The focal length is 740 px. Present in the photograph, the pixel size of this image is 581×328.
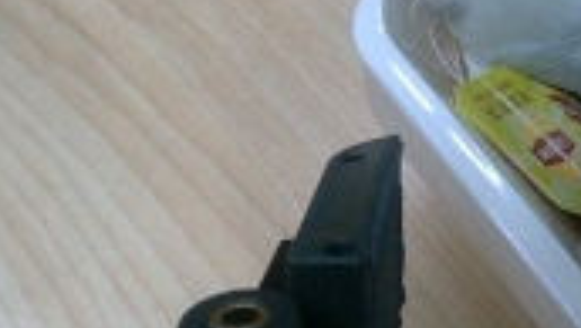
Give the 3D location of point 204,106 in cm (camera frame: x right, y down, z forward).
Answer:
(-2.2, -1.5, 20.6)

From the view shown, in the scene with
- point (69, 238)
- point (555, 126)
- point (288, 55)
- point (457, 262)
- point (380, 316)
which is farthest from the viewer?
point (288, 55)

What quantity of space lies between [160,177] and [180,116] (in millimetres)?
19

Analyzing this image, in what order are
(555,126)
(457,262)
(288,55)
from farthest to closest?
1. (288,55)
2. (457,262)
3. (555,126)

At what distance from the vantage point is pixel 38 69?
8.74 inches

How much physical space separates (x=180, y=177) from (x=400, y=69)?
0.317 ft

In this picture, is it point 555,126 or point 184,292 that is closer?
point 555,126

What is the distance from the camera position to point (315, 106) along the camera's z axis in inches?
7.90

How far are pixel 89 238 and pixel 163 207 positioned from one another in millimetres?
18

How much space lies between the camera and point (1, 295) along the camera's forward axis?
0.185m

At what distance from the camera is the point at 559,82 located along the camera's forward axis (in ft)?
0.474

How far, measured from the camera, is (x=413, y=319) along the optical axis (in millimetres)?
164

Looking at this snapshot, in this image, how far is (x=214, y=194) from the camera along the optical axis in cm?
19.1

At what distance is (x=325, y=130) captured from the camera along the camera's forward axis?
0.643 ft

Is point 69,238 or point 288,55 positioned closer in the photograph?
point 69,238

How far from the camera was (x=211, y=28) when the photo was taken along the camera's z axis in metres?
0.222

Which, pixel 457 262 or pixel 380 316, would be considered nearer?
pixel 380 316

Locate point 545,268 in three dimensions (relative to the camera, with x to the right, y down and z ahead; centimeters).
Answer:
(3.2, 1.3, 8.7)

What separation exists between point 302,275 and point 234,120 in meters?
0.130

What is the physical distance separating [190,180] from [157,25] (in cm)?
5.6

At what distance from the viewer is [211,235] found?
0.606 feet

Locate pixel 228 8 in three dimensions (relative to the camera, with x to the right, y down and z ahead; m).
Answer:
(-0.017, -0.046, 0.225)
